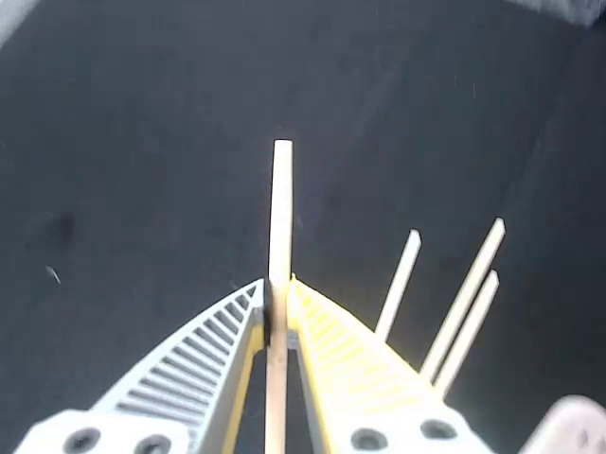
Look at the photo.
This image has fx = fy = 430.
What distance is there between pixel (14, 246) and pixel (584, 415)?
(A) 37.4 centimetres (B) 24.8 centimetres (C) 56.3 centimetres
A
Based on this photo, what's the distance between pixel (230, 242) and pixel (430, 156)?
(A) 14.7 centimetres (B) 7.0 centimetres
A
Say the depth of pixel (584, 415).
(A) 16.8 centimetres (B) 24.2 centimetres (C) 34.9 centimetres
B
depth from camera for pixel (430, 156)
(A) 20.7 centimetres (B) 29.0 centimetres
B
